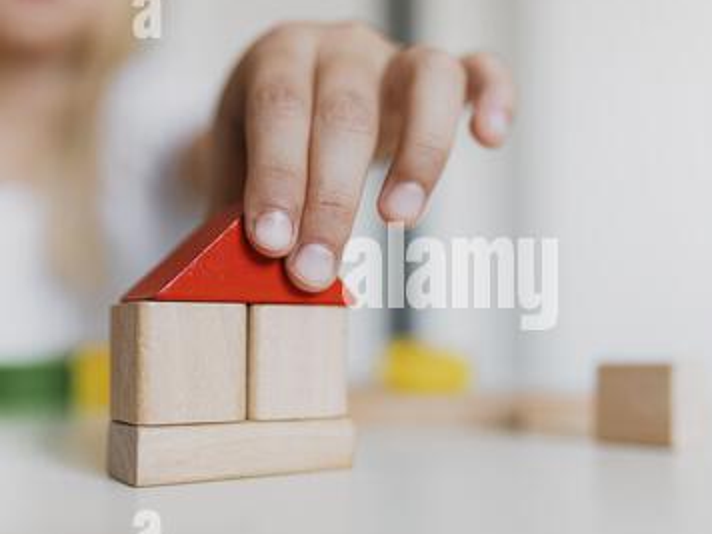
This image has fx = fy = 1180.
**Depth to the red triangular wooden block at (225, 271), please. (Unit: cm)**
29.6 centimetres

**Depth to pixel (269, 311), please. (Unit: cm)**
30.3 centimetres

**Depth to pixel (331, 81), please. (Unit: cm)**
33.5 centimetres

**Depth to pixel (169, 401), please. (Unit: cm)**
29.1 centimetres

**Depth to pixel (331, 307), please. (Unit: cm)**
31.4 centimetres

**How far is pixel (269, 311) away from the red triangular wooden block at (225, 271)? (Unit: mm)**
16 millimetres

